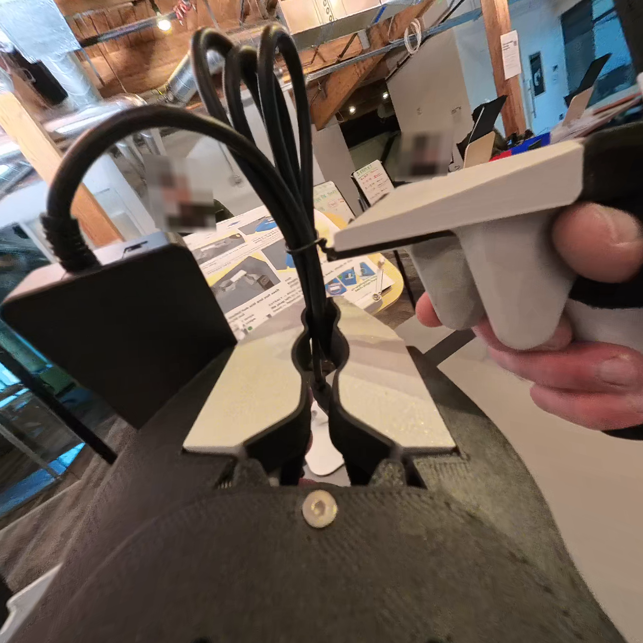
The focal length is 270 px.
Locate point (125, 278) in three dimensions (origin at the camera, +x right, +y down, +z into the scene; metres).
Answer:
(-0.053, -0.012, 0.073)

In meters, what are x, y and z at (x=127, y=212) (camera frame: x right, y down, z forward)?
(-2.324, -1.310, 3.231)

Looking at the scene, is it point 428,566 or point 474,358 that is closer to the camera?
point 428,566

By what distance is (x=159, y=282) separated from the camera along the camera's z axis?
7.8cm

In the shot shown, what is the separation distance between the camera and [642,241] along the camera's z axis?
0.234 feet

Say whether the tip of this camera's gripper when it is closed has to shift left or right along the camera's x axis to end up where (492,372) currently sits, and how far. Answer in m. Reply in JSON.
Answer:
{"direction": "right", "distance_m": 0.259}

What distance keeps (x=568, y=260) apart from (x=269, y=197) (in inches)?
3.63

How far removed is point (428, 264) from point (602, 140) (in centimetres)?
6.1

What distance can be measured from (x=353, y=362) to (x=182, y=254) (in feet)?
0.200

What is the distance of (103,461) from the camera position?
2612mm

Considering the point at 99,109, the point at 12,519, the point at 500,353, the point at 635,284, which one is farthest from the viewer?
the point at 12,519

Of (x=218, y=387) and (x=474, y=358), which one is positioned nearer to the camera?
(x=218, y=387)

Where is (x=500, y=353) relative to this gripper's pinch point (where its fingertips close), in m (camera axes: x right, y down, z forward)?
(0.089, 0.027, -0.007)

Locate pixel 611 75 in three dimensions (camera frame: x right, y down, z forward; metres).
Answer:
(4.659, -3.954, 4.337)

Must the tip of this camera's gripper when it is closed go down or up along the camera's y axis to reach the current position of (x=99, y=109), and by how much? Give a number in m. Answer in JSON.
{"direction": "up", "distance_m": 1.684}

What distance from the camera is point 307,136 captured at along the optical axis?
0.090 meters

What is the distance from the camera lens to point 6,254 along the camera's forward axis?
132.88 inches

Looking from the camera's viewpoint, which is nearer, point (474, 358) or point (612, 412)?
point (612, 412)

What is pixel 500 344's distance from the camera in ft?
0.415

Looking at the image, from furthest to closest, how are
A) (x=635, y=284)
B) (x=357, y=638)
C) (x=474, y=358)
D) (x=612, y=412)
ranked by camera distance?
(x=474, y=358) → (x=612, y=412) → (x=635, y=284) → (x=357, y=638)

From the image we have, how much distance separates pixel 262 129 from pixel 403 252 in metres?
2.733

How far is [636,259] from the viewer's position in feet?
0.238

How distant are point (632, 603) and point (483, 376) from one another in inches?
10.02

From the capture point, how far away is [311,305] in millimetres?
108

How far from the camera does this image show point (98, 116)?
217.1 centimetres

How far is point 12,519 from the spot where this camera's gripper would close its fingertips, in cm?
400.6

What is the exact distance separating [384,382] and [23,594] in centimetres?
52.0
